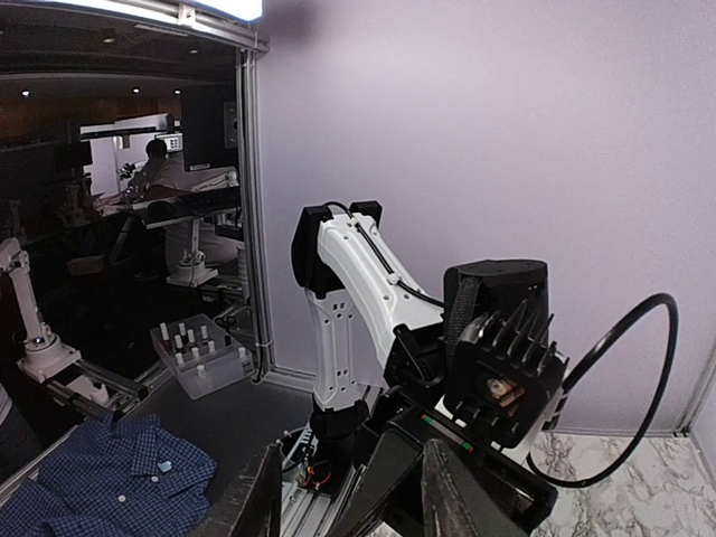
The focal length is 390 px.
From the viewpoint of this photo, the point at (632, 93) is 49.1 cm away.
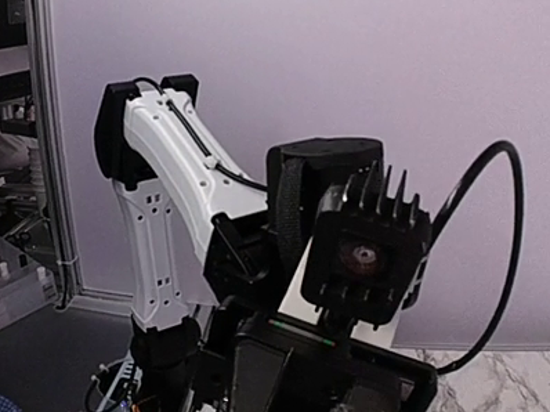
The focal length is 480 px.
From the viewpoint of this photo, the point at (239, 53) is 67.6 cm away.
